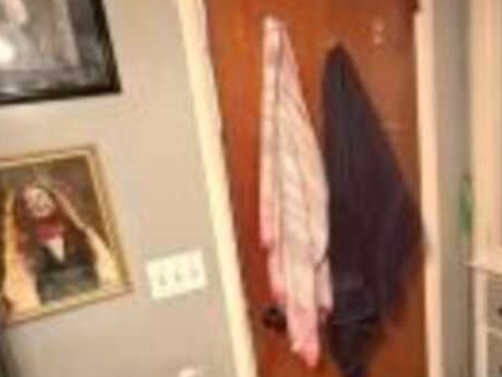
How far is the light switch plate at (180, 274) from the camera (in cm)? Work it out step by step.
Edges: (147, 281), (207, 268)
Actual span ≈ 17.4 cm
Span in pixels = √((207 - 147)² + (281 - 268)²) = 61 px
Focal length ≈ 470 px
Distance from the camera = focal length × actual span / span in pixels = 470 × 17.4 / 61 = 134.1 cm
